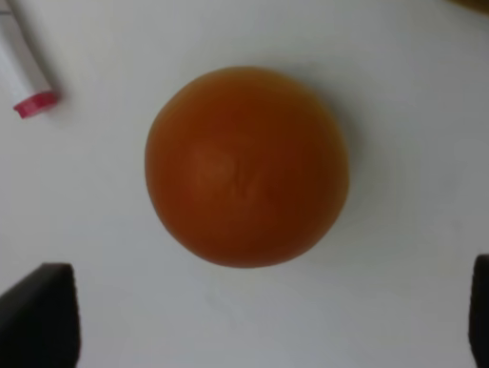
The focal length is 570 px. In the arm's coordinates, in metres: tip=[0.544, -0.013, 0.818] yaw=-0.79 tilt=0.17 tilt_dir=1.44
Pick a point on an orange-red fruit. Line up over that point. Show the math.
Orange-red fruit: pixel (246, 166)
Going straight down, the gripper lands at: (286, 210)
Gap right in the image ≈ -0.011 m
Gap up in the image ≈ 0.013 m
Image right, in the arm's axes = (cos(yaw), sin(yaw)) = (cos(-0.79), sin(-0.79)) = (0.704, -0.710)
Image up, in the arm's axes = (-sin(yaw), cos(yaw)) = (0.710, 0.704)
Move = gap right * image right + gap up * image up = -0.011 * (0.704, -0.710) + 0.013 * (0.710, 0.704) = (0.001, 0.017) m
New position = tip + move = (0.544, -0.013) + (0.001, 0.017) = (0.545, 0.004) m
Length of the move = sqrt(0.001^2 + 0.017^2) = 0.017 m
Lined up already (within 0.02 m)? 0.017 < 0.02, so yes
